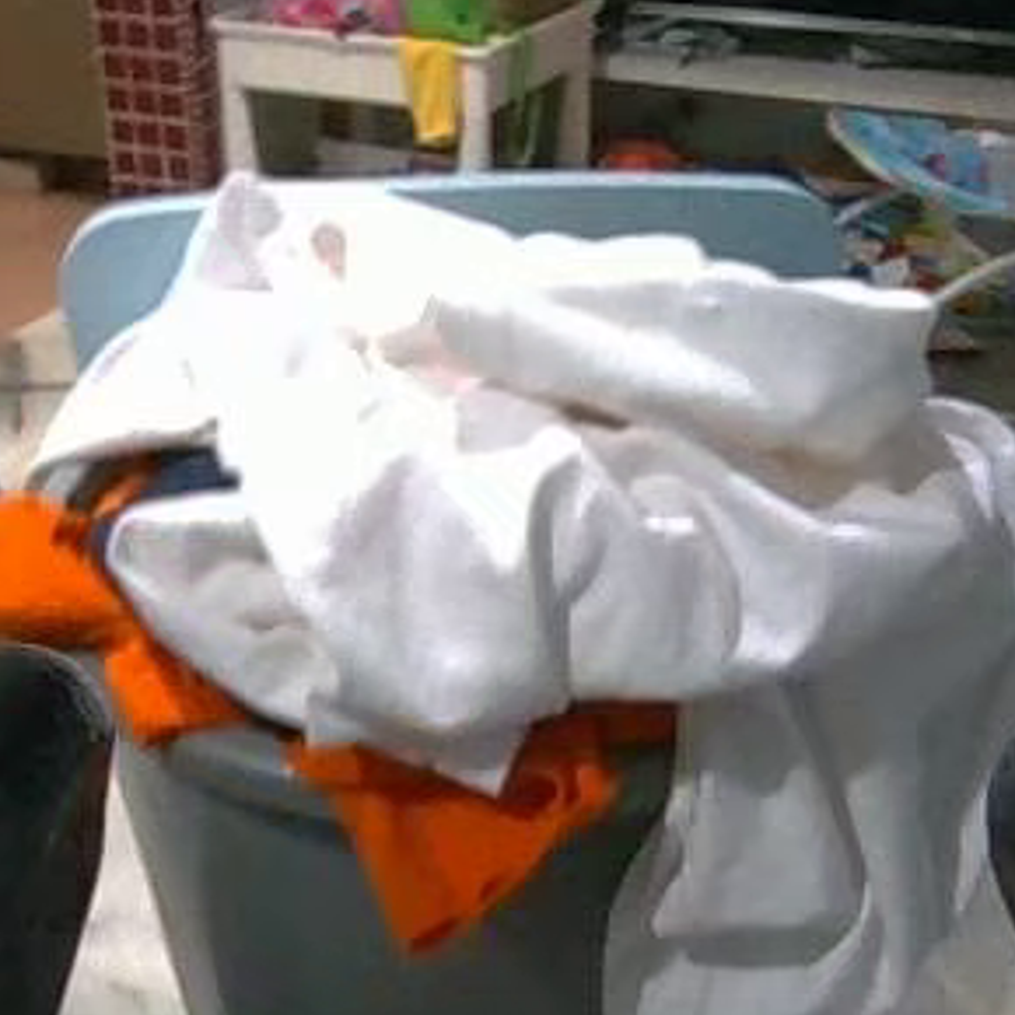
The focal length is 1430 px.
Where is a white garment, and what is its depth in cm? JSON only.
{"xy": [551, 474], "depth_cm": 32.6}
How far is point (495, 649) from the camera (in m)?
0.327
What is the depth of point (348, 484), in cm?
33.8
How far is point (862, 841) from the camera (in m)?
0.397
